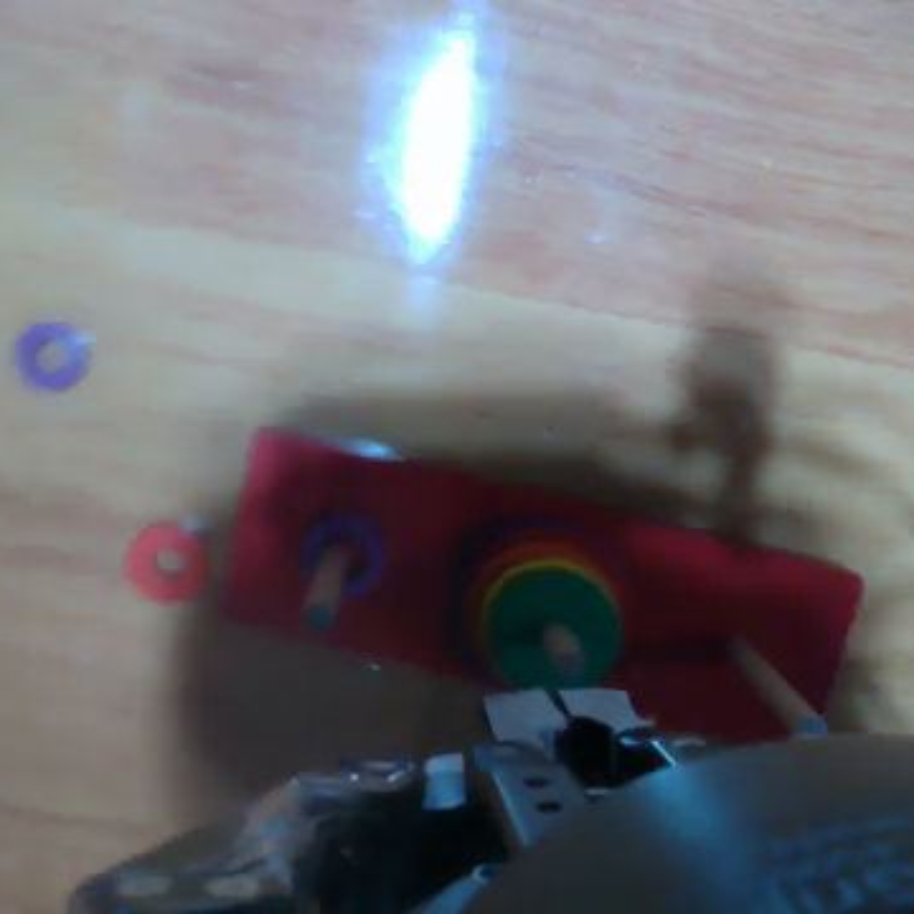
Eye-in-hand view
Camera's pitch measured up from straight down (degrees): 7
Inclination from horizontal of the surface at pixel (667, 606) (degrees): 3
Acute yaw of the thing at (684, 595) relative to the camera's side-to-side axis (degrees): 13
